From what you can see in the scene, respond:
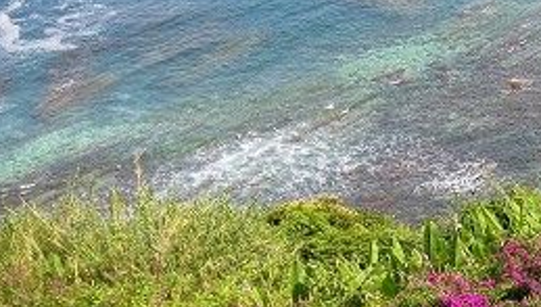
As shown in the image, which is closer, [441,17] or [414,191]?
[414,191]

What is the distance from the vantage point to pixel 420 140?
1448 inches

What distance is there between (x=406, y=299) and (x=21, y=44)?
35.2 m

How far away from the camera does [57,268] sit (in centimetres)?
1778

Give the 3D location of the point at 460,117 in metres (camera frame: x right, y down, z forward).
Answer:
(6.61, -1.23, 37.60)

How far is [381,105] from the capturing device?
39.3 metres

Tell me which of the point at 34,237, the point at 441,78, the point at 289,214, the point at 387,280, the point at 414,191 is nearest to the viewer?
the point at 387,280

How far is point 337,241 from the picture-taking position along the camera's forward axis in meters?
21.3

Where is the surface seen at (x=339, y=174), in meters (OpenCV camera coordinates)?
(2.27, 0.69, 35.81)

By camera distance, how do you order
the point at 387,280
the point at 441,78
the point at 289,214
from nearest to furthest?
the point at 387,280 → the point at 289,214 → the point at 441,78

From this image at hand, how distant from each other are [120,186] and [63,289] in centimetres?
2094

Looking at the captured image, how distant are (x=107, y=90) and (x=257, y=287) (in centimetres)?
2742

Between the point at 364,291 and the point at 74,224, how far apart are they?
6.56 metres

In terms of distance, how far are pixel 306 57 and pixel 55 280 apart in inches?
1077

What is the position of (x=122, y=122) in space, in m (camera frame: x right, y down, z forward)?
(-5.41, -1.16, 41.08)

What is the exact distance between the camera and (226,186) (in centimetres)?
3608

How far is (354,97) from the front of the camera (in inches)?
1580

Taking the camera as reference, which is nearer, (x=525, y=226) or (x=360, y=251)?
(x=525, y=226)

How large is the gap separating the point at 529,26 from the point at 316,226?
881 inches

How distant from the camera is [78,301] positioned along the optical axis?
1597cm

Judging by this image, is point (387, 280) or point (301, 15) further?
point (301, 15)

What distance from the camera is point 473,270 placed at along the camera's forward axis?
15.6 m

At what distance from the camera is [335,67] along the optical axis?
42.3 metres
